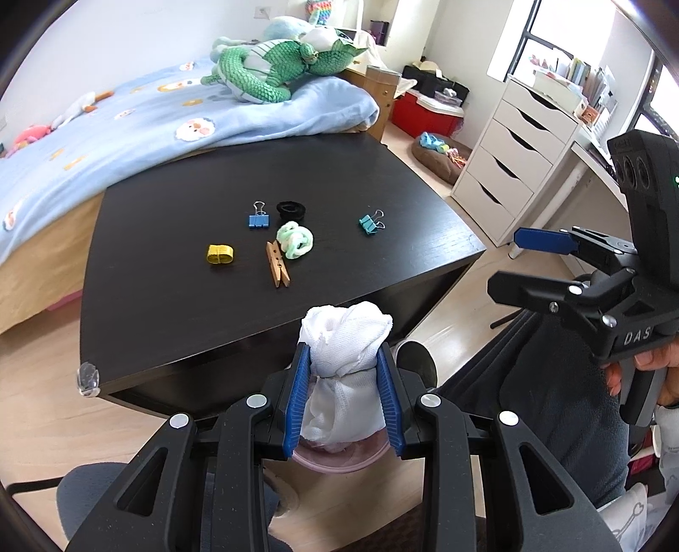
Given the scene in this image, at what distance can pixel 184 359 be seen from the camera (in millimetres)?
213

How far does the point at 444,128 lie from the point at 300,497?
6.490 feet

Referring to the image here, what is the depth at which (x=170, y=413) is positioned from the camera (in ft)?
1.156

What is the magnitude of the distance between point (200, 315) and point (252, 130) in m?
0.394

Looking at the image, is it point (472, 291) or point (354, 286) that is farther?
point (472, 291)

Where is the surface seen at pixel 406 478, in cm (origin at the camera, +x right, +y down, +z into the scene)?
(15.3, 45.6, 49.0)

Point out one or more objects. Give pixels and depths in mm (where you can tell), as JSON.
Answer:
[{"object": "red box", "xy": [424, 113], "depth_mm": 1313}, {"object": "crumpled white tissue wad", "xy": [344, 339], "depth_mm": 117}, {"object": "pink trash bin", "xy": [339, 461]}]

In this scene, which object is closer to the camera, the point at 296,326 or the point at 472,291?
the point at 296,326

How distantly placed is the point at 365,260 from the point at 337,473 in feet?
1.005

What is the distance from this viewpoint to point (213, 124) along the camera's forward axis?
15.75 inches

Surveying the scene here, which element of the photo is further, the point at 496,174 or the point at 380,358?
the point at 496,174

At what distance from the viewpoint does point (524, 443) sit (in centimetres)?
5.0

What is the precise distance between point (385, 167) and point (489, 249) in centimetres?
78.7

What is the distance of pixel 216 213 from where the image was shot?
321 mm

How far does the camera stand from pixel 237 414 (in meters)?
0.069

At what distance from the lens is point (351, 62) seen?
1.688 feet

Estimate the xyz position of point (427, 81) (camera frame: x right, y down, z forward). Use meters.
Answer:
(0.528, -1.295, 1.196)

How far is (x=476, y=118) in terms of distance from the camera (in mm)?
1303
